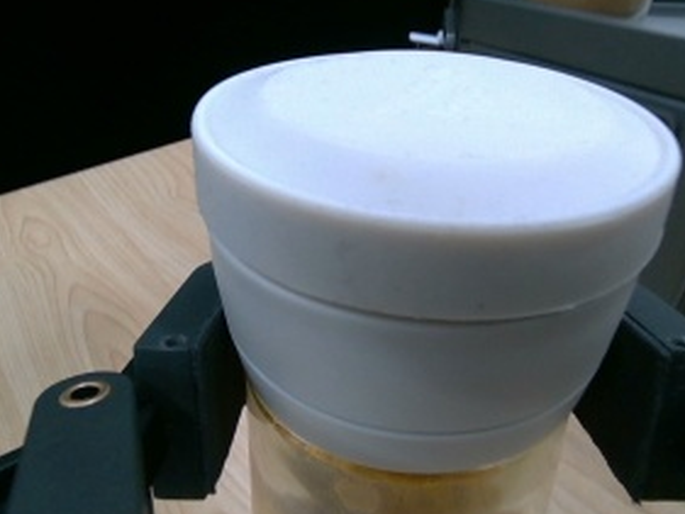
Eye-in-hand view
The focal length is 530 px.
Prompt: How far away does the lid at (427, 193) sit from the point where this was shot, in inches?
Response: The depth is 1.6 in.

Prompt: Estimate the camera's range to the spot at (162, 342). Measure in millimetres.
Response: The spot at (162, 342) sits about 69 mm away.

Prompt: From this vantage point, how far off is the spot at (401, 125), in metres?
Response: The depth is 0.051 m.

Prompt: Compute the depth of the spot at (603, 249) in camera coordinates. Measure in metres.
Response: 0.041 m or so.

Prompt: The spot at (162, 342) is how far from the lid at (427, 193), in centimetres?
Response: Around 4.5 cm.

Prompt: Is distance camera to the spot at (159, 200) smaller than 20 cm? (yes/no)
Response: no

